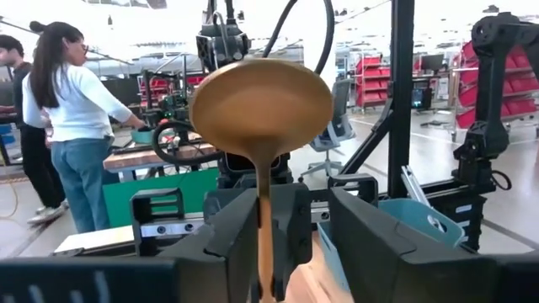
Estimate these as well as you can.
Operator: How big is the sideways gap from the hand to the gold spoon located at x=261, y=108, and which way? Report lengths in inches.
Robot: 0.5 inches left
